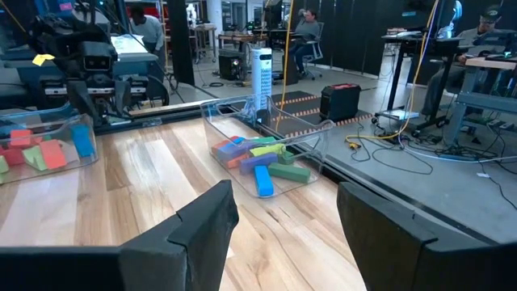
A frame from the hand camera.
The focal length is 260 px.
**Question:** Reply with right or left: which side of the green bar block at column 296, row 174 is the yellow-green block at column 33, row 156 on in the image?
**Answer:** Left.

**Question:** From the viewpoint of the camera, is the green bar block at column 296, row 174 to the right or left of the red block at column 54, row 158?
**Answer:** Right.

